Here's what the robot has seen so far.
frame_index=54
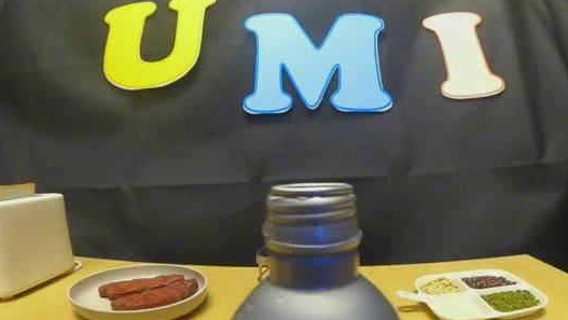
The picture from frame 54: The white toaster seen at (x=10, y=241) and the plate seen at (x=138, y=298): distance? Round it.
26 cm.
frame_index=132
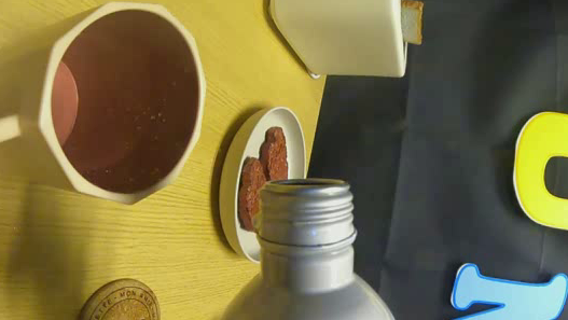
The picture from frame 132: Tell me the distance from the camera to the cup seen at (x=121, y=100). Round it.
16 cm.
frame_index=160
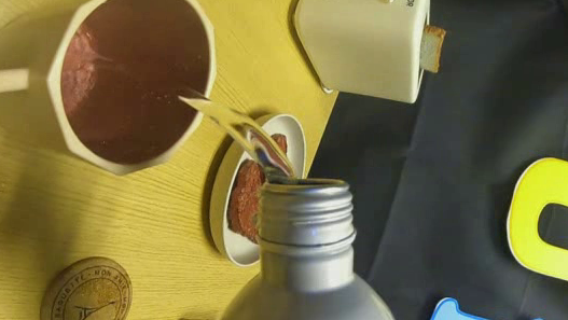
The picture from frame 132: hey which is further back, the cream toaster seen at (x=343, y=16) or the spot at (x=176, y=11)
The cream toaster seen at (x=343, y=16).
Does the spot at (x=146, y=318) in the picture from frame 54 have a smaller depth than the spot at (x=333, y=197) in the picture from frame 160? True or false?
False.
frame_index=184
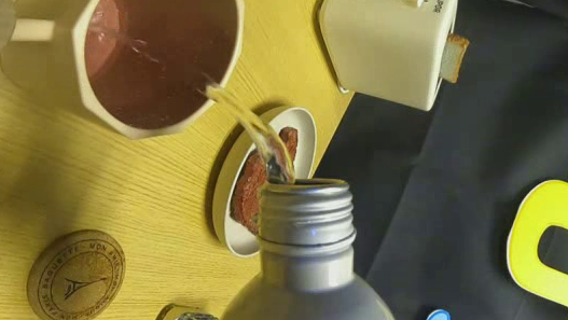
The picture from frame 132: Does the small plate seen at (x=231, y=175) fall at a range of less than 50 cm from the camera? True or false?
True.
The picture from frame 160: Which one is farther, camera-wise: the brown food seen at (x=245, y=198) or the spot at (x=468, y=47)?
The spot at (x=468, y=47).
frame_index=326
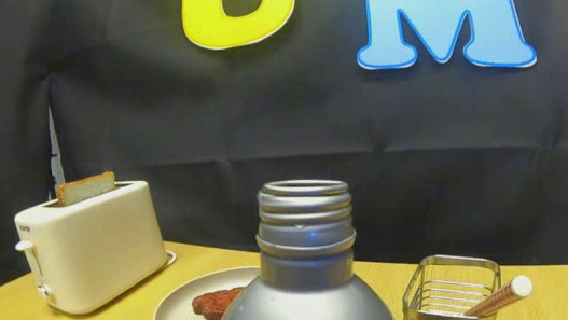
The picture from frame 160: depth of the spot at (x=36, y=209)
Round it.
18 cm.
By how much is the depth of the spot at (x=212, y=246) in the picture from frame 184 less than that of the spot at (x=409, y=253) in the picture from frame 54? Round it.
30 cm.
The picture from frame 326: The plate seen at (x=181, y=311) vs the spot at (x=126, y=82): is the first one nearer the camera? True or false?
True.
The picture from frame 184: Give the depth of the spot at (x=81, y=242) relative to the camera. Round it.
22 cm.
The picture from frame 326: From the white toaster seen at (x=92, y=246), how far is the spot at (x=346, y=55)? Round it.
54 cm.
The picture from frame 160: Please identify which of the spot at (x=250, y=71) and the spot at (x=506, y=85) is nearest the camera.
The spot at (x=250, y=71).
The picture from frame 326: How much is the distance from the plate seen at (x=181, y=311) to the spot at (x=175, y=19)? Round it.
70 cm.
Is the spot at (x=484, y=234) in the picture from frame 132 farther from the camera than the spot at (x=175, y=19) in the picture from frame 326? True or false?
False.
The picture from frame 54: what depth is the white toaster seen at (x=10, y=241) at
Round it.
42 cm.
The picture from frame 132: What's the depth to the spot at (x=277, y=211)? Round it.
9 cm.
